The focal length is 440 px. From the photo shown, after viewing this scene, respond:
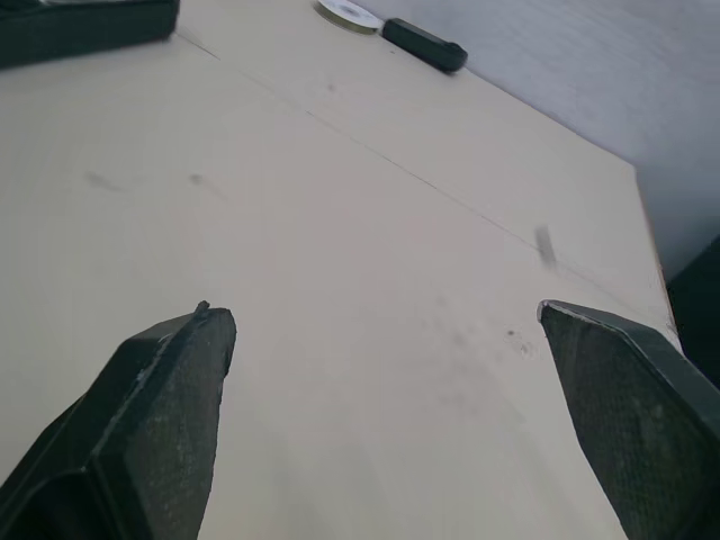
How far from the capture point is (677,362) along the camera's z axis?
0.213ft

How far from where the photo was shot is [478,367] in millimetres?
213

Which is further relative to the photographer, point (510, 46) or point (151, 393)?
point (510, 46)

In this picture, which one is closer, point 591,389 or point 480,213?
point 591,389

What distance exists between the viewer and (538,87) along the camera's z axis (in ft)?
2.141

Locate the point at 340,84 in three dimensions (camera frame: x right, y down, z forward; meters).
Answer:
(-0.016, -0.174, 0.414)

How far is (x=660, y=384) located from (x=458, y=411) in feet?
0.430

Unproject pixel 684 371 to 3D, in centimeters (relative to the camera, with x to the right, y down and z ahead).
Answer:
(4.7, 1.5, 6.3)

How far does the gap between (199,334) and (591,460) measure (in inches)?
2.91

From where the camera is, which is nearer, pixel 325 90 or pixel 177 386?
pixel 177 386

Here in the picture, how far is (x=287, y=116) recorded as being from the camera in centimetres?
32.8

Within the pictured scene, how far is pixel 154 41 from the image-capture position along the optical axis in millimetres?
341

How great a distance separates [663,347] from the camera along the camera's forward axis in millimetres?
68

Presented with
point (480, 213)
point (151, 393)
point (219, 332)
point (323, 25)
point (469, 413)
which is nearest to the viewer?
point (151, 393)

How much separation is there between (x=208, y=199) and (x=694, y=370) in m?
0.215

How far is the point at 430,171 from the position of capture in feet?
1.142

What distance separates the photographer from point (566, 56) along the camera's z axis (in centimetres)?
62.1

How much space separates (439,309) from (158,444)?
188mm

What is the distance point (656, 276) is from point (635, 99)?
37.0 cm

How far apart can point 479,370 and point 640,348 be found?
149 millimetres

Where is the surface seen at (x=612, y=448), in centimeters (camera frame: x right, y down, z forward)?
(4.3, 3.0, 7.3)

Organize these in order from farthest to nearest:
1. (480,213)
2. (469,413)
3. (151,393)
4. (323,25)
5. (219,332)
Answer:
(323,25) > (480,213) > (469,413) > (219,332) > (151,393)

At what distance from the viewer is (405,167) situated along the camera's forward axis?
33.9 centimetres
